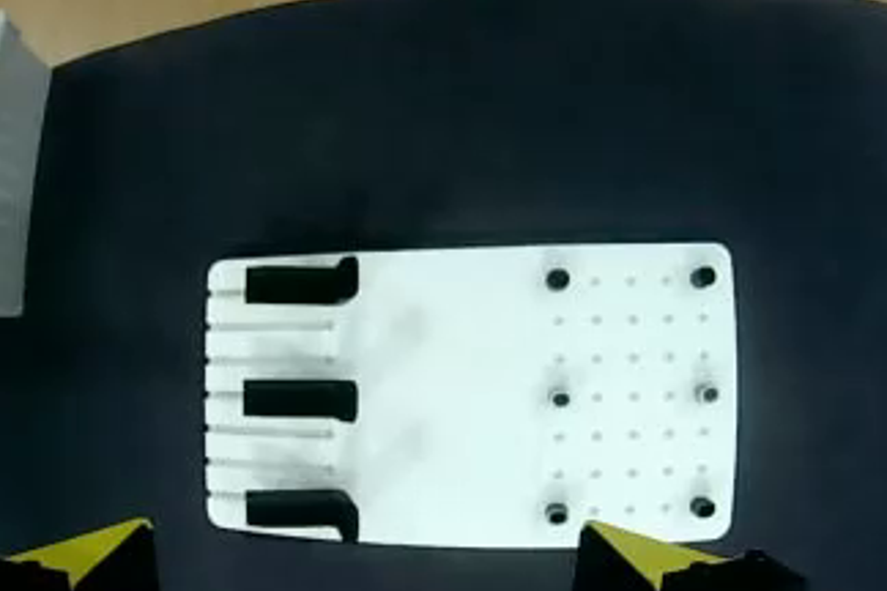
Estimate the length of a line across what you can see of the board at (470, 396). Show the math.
Actual size ≈ 15.9 cm
Opposite edges: (470, 247), (470, 545)
Size in pixels = 545 − 247 = 298 px
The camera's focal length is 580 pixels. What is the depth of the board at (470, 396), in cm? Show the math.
Distance = focal length × actual size ÷ size in pixels = 580 × 15.9 ÷ 298 = 30.9 cm
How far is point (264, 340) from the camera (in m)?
0.324
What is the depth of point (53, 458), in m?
0.361
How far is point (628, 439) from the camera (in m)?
0.278
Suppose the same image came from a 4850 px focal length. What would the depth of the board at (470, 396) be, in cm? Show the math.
Distance = focal length × actual size ÷ size in pixels = 4850 × 15.9 ÷ 298 = 258.8 cm
